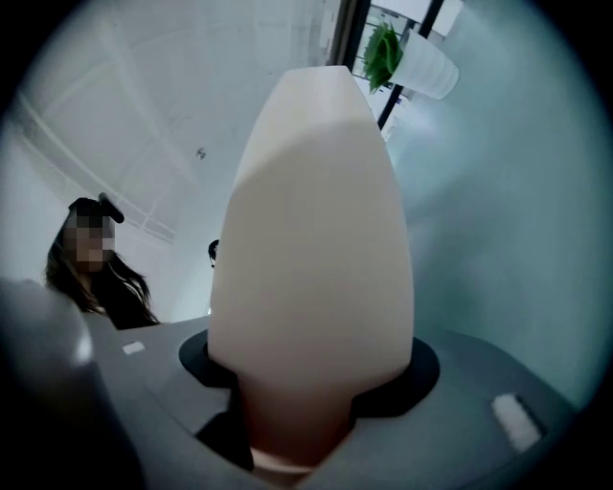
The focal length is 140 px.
camera depth of the surface at column 387, row 124: 0.43 meters.
